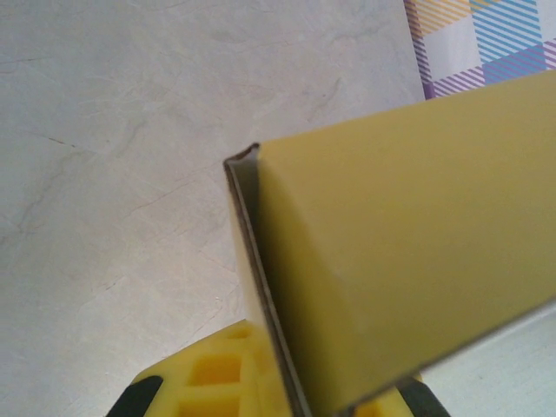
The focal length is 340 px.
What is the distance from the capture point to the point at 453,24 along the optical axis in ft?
2.030

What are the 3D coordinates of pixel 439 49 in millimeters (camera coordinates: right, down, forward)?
(319, -308, 648)

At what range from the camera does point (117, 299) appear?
0.872 ft

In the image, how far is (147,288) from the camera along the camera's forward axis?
281mm

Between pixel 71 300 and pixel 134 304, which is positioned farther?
pixel 134 304

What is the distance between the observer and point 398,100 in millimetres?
558

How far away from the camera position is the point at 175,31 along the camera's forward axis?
313mm

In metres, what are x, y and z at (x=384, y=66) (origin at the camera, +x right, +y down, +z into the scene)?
(0.176, -0.227, 0.537)

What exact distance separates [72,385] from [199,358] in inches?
8.99

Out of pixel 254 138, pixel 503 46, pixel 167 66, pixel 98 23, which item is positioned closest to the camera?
pixel 98 23

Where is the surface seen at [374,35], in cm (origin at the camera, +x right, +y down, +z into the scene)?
(15.8, -27.1, 52.6)

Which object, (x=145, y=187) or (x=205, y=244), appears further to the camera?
(x=205, y=244)

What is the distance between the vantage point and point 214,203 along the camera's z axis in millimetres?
327

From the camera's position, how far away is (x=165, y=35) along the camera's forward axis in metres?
0.306

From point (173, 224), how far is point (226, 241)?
0.185ft

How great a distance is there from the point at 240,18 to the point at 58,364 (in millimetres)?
356

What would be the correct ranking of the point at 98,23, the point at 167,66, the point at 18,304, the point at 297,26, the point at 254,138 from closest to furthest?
the point at 18,304 → the point at 98,23 → the point at 167,66 → the point at 254,138 → the point at 297,26

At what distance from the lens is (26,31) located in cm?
24.0

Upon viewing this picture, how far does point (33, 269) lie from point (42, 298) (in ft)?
0.069

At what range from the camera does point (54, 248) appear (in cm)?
24.1

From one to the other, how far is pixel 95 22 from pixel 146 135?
95mm

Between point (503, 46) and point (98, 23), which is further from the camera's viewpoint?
point (503, 46)

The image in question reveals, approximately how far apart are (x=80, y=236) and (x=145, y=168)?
0.244 ft
